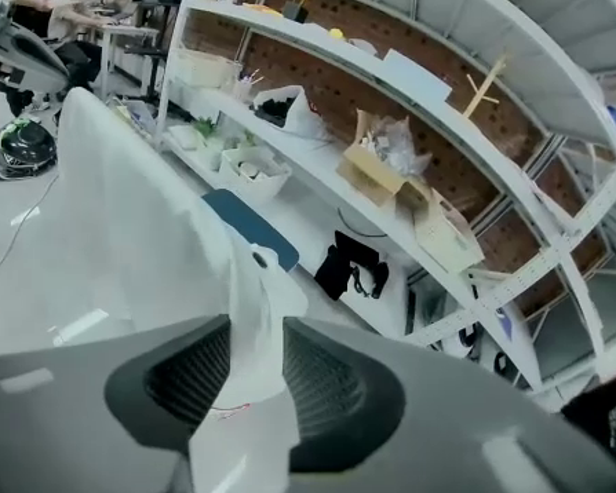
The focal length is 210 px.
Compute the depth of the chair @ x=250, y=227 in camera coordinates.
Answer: 657 mm
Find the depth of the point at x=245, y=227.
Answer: 648 mm
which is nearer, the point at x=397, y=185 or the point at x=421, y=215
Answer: the point at x=397, y=185
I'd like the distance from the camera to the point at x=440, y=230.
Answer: 715 mm
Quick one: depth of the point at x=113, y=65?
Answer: 1443 mm
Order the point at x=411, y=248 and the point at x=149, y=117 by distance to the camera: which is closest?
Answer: the point at x=411, y=248
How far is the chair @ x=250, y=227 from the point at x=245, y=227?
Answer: 15 mm
